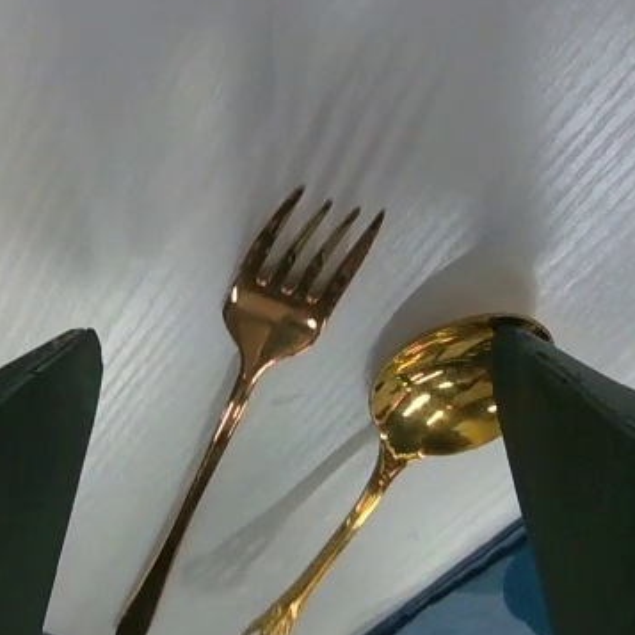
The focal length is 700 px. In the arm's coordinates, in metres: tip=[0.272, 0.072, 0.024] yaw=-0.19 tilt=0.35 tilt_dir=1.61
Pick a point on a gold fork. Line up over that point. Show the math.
Gold fork: at (276, 313)
Where the gripper would land: (298, 312)
Offset right in the picture ≈ -0.005 m
Offset up in the picture ≈ -0.001 m
Picture right, in the arm's axes = (cos(yaw), sin(yaw)) = (cos(-0.19), sin(-0.19)) = (0.982, -0.189)
Picture up, in the arm's axes = (-sin(yaw), cos(yaw)) = (0.189, 0.982)
Move = offset right × picture right + offset up × picture up = -0.005 × (0.982, -0.189) + (-0.001) × (0.189, 0.982) = (-0.005, 0.000) m
Target = tip + move = (0.272, 0.072) + (-0.005, 0.000) = (0.267, 0.072) m
Length of the move = √((-0.005)² + 0.000²) = 0.005 m
Lined up to begin with (within 0.02 m)? 0.005 < 0.02, so yes
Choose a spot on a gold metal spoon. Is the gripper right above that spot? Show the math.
Gold metal spoon: at (431, 397)
Where the gripper would land: (298, 312)
Offset right in the picture ≈ 0.032 m
Offset up in the picture ≈ -0.019 m
Picture right, in the arm's axes = (cos(yaw), sin(yaw)) = (cos(-0.19), sin(-0.19)) = (0.982, -0.189)
Picture up, in the arm's axes = (-sin(yaw), cos(yaw)) = (0.189, 0.982)
Move = offset right × picture right + offset up × picture up = 0.032 × (0.982, -0.189) + (-0.019) × (0.189, 0.982) = (0.028, -0.025) m
Target = tip + move = (0.272, 0.072) + (0.028, -0.025) = (0.300, 0.047) m
Length of the move = √(0.028² + (-0.025)²) = 0.038 m
Lined up (within 0.02 m)? 0.038 ≥ 0.02, so no
